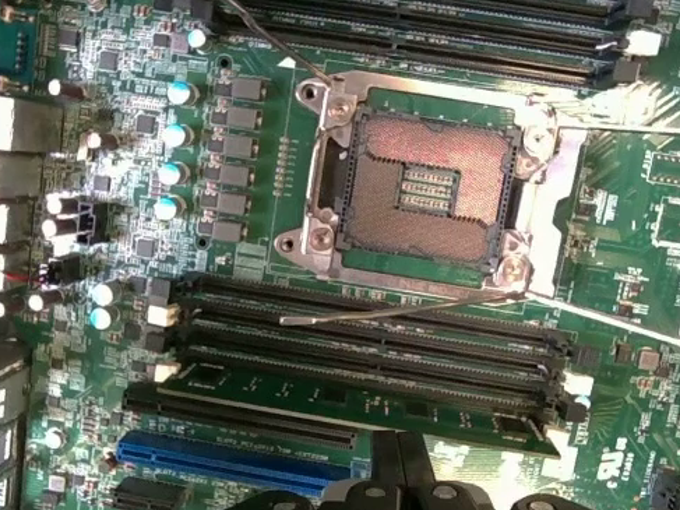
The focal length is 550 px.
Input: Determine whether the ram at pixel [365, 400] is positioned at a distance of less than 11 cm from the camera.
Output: No
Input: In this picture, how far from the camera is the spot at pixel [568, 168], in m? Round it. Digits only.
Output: 0.18
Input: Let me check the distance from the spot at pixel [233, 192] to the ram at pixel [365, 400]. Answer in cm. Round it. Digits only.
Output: 9
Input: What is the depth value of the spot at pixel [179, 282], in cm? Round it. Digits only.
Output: 20
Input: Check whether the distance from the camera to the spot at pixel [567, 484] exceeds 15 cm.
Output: Yes
